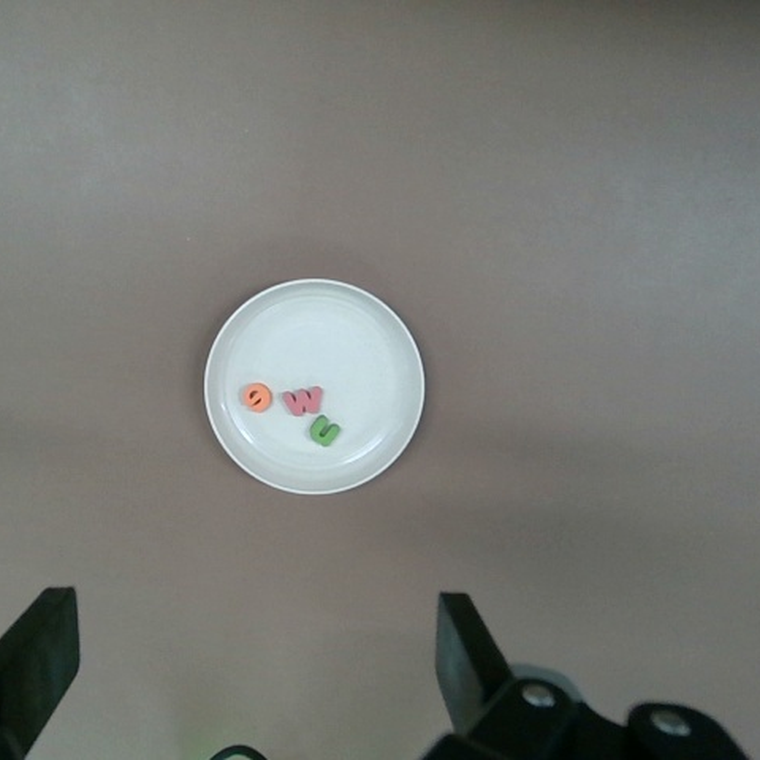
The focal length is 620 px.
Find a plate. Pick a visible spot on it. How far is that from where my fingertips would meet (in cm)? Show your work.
Where the fingertips would meet: pixel (262, 605), depth: about 16.4 cm
Plate: pixel (328, 336), depth: about 56.2 cm
Ahead = object depth - fingertip depth = 56.2 - 16.4 = 39.8 cm
Right of the fingertips: about 3.4 cm
Down from the fingertips: about -10.2 cm
Total distance = sqrt(ahead^2 + right^2 + down^2) = sqrt(39.8^2 + 3.4^2 + (-10.2)^2) = 41.2 cm
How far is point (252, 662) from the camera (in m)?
0.64
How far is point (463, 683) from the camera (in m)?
0.12
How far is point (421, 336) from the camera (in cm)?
56.4
